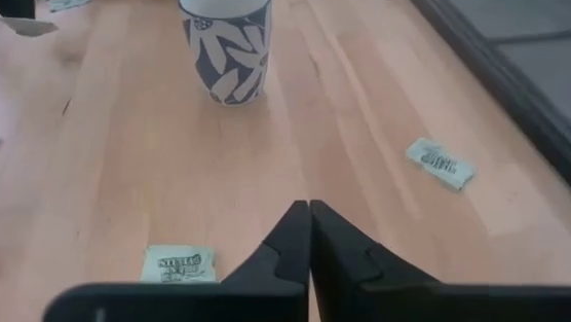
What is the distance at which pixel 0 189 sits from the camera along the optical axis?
0.940ft

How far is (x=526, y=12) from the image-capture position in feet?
8.130

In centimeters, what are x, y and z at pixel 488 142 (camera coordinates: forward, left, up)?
(35.0, -21.1, 1.9)

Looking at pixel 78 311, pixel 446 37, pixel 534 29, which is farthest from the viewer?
pixel 534 29

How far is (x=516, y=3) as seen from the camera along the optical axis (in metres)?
2.555

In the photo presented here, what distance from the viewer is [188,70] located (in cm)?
40.6

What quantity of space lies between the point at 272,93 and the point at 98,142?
0.631 feet

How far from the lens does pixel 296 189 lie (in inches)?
11.89

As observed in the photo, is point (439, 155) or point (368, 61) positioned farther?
point (368, 61)

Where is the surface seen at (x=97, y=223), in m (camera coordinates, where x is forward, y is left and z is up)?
(0.271, 0.158, -0.053)

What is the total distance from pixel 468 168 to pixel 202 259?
26.2 cm

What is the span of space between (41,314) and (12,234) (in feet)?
0.262

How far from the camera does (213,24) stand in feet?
0.926

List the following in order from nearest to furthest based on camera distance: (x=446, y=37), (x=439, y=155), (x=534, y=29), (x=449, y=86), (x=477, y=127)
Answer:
(x=439, y=155)
(x=477, y=127)
(x=449, y=86)
(x=446, y=37)
(x=534, y=29)

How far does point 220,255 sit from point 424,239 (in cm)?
16.8

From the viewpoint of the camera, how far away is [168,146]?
327mm

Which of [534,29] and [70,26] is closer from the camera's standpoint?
[70,26]

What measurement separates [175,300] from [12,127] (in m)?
0.410

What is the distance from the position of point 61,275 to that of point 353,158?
0.267 meters

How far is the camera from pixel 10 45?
1.394ft

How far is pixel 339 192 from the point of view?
0.302 meters

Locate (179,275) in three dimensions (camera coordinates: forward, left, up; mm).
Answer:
(245, 80, -86)

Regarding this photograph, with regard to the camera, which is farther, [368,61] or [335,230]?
[368,61]
